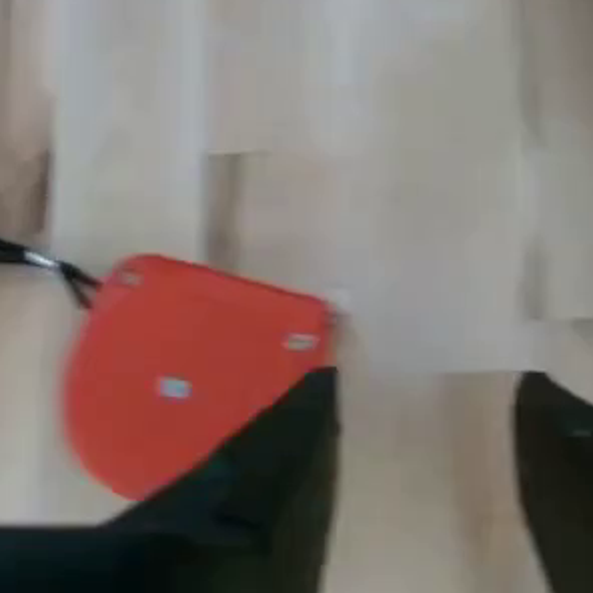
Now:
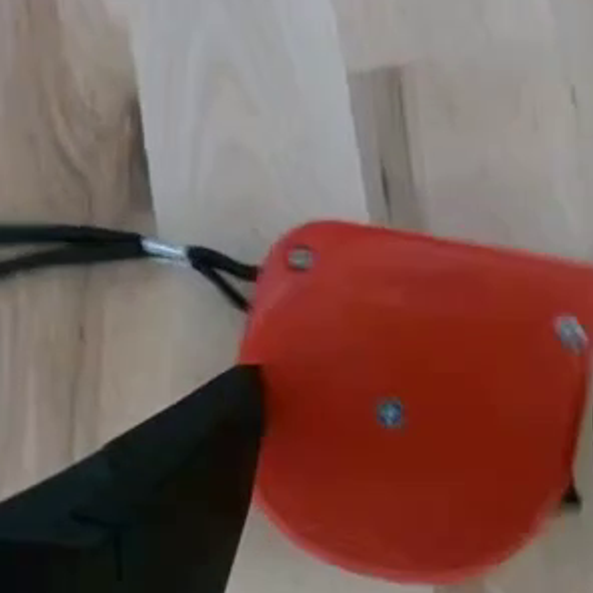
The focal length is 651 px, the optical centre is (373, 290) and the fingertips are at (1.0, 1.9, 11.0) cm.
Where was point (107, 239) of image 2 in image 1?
[1, 247]
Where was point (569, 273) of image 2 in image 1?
[308, 305]
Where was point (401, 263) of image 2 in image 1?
[198, 288]
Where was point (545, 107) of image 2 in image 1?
[335, 195]
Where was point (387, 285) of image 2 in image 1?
[187, 302]
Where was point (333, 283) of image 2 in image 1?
[150, 297]
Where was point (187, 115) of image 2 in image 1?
[86, 167]
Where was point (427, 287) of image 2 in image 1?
[214, 306]
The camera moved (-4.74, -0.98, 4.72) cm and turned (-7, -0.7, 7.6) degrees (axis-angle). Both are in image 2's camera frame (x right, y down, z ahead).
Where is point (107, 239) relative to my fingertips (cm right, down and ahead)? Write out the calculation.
Same point in image 1: (1, 247)
Lens distortion: small
Corrected for the turn = (1, 247) rotated by (7, 0.7, -7.6) degrees = (0, 217)
Shift in x = 0 - 107 = -107 px
Pixels from centre = 0 - 373 = -373 px
Depth = (focal length * move right - pixels from centre * move ahead) / shift = (651 * (-4.74) - (-373) * 4.72) / (-107) = (-3085.74 - (-1760.56)) / (-107) = -1325.18 / (-107) = 12.4 cm
Right of the camera = (x - centre x) * depth / focal length = (107 - 373) * 12.4 / 651 = -5.1 cm
Down from the camera = (y - centre y) * depth / focal length = (239 - 290) * 12.4 / 651 = -1.0 cm
Offset = (right, down, depth) - fingertips = (-5.1, -1.0, 12.4) - (1.0, 1.9, 11.0) = (-6.1, -2.9, 1.4) cm
Between the fingers? no
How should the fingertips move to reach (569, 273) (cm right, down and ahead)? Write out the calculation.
Same point in image 1: (308, 305)
Lens distortion: small
Corrected for the turn = (308, 305) rotated by (7, 0.7, -7.6) degrees = (313, 234)
Shift in x = 313 - 569 = -256 px
Pixels from centre = 313 - 373 = -60 px
Depth = (focal length * move right - pixels from centre * move ahead) / shift = (651 * (-4.74) - (-60) * 4.72) / (-256) = (-3085.74 - (-283.2)) / (-256) = -2802.54 / (-256) = 10.9 cm
Right of the camera = (x - centre x) * depth / focal length = (569 - 373) * 10.9 / 651 = 3.3 cm
Down from the camera = (y - centre y) * depth / focal length = (273 - 290) * 10.9 / 651 = -0.3 cm
Offset = (right, down, depth) - fingertips = (3.3, -0.3, 10.9) - (1.0, 1.9, 11.0) = (2.3, -2.2, -0.1) cm
Between the fingers? no
